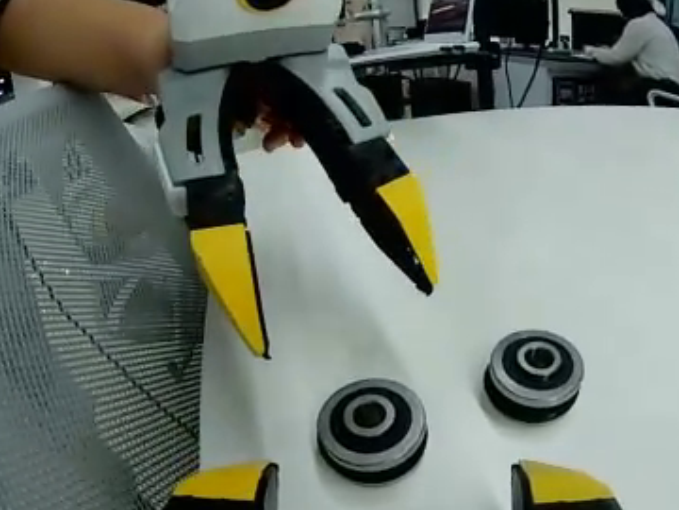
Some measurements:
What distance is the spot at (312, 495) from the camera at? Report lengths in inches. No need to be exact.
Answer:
5
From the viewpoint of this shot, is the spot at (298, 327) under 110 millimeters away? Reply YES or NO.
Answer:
NO
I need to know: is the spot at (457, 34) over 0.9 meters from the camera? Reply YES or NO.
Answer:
NO
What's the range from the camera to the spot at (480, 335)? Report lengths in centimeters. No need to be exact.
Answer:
19
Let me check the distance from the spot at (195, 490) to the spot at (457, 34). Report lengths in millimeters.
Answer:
731
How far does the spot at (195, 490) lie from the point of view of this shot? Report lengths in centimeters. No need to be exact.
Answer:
9
